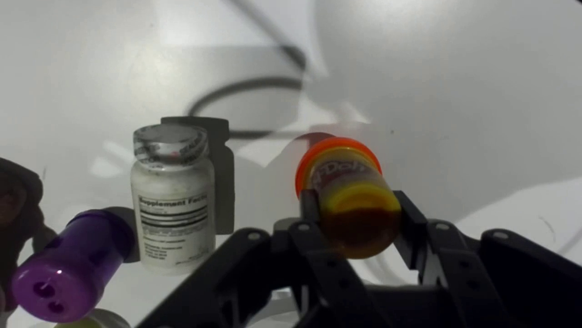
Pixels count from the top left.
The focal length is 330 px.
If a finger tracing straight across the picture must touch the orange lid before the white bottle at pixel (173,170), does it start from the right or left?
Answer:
right
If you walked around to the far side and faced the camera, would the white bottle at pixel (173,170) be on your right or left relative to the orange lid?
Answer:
right
